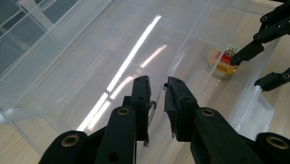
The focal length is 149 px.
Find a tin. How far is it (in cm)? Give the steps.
Position in the image: (224, 63)
Edge pixels: (220, 79), (224, 49)
Apparent size = sqrt((224 - 220)^2 + (79 - 49)^2) = 30 px
Actual size: about 6.1 cm
Depth = focal length * actual size / apparent size = 149 * 6.1 / 30 = 30.3 cm
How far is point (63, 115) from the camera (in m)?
0.28
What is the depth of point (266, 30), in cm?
18.6
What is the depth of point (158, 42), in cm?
31.2
